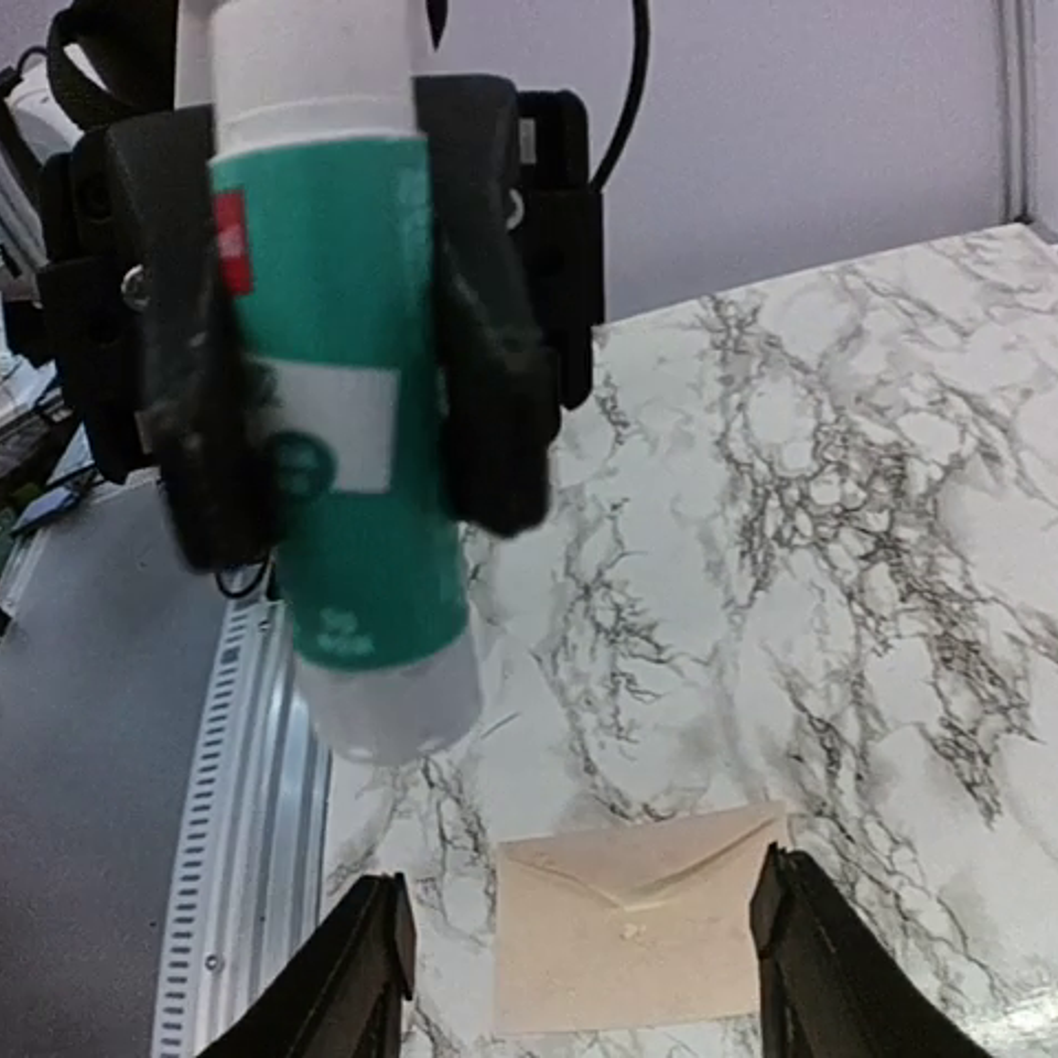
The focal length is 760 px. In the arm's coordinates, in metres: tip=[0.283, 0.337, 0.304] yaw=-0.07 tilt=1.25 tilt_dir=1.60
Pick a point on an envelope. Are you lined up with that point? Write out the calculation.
Envelope: at (622, 924)
Where the gripper would land, going straight down: (730, 1052)
Offset right in the image ≈ -0.049 m
Offset up in the image ≈ 0.074 m
Image right, in the arm's axes = (cos(yaw), sin(yaw)) = (cos(-0.07), sin(-0.07)) = (0.998, -0.070)
Image up, in the arm's axes = (-sin(yaw), cos(yaw)) = (0.070, 0.998)
Move = offset right × image right + offset up × image up = -0.049 × (0.998, -0.070) + 0.074 × (0.070, 0.998) = (-0.044, 0.077) m
Goal = tip + move = (0.283, 0.337) + (-0.044, 0.077) = (0.239, 0.414) m
Distance to move = √((-0.044)² + 0.077²) = 0.089 m
Lined up (within 0.02 m)? 0.089 ≥ 0.02, so no
